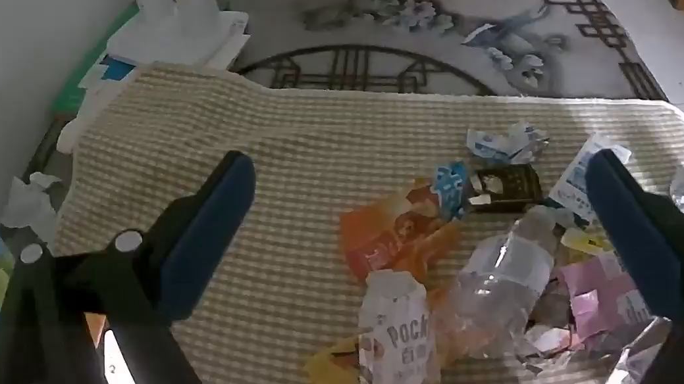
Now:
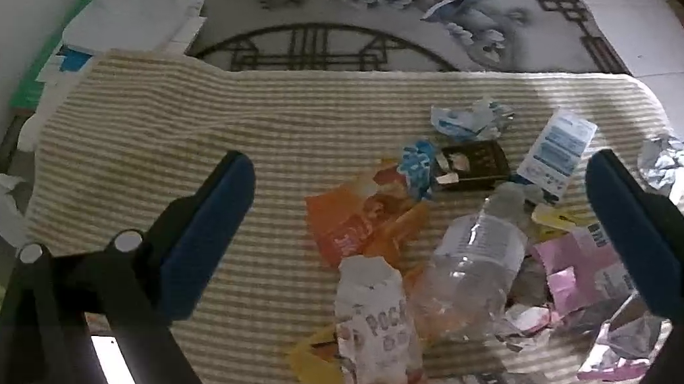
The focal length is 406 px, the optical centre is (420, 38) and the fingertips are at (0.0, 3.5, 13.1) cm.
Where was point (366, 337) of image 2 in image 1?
[386, 347]
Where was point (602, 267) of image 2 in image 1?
[624, 291]
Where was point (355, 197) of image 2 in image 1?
[386, 214]
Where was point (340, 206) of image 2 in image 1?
[372, 222]
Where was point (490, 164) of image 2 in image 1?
[523, 187]
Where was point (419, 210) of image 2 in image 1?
[449, 230]
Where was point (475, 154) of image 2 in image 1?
[509, 177]
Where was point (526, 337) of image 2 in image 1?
[545, 358]
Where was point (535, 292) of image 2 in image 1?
[558, 314]
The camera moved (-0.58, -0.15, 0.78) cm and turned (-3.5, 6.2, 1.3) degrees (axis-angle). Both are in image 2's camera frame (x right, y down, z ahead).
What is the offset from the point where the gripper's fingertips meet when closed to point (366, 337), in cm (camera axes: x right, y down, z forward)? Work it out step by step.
In image 1: (386, 347)
Lens distortion: too large to triangulate
Depth by eye ≈ 17.6 cm
Right of the camera ≈ -2.9 cm
Down from the camera ≈ 16.3 cm
From the fingertips = (right, down, depth) - fingertips = (-2.9, 16.3, 17.6) - (0.0, 3.5, 13.1) = (-2.9, 12.8, 4.5) cm
Would closing now pinch that exact spot? no
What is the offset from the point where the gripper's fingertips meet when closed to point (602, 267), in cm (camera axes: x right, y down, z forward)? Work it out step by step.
In image 1: (624, 291)
Lens distortion: too large to triangulate
Depth by eye ≈ 22.3 cm
Right of the camera ≈ 12.3 cm
Down from the camera ≈ 15.5 cm
From the fingertips = (right, down, depth) - fingertips = (12.3, 15.5, 22.3) - (0.0, 3.5, 13.1) = (12.3, 12.0, 9.2) cm
Would closing now pinch that exact spot? no
